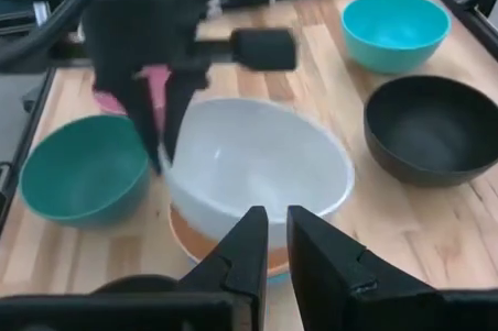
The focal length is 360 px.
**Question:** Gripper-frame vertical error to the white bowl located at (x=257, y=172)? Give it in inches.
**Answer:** down by 2.8

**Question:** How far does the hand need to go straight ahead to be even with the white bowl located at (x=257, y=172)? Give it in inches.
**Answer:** 7.9

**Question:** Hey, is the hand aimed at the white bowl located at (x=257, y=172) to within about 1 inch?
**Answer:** No

